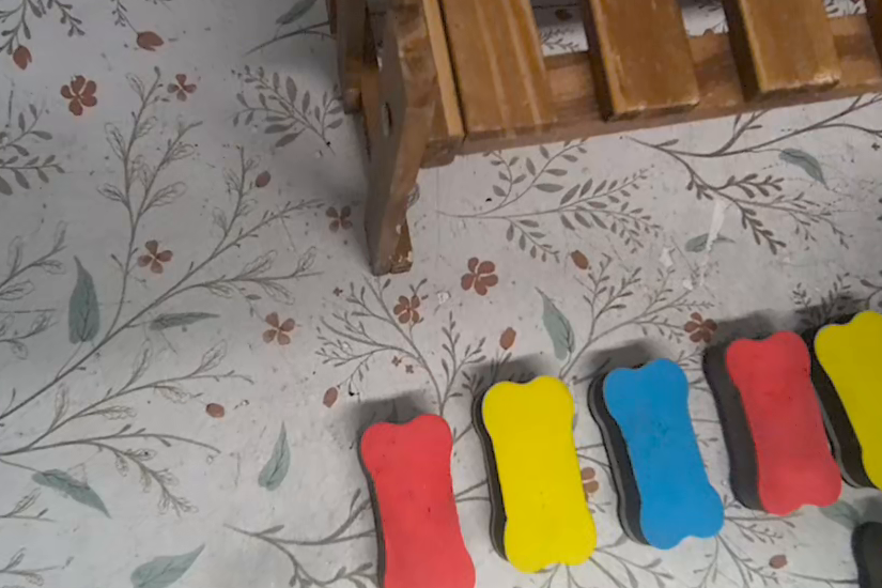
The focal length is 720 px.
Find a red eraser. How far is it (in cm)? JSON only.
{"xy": [424, 560], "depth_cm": 28.2}
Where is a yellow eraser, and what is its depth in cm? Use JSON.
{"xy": [524, 414], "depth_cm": 29.6}
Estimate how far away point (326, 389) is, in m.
0.311
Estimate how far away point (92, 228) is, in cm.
31.6
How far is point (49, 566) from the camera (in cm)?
29.0
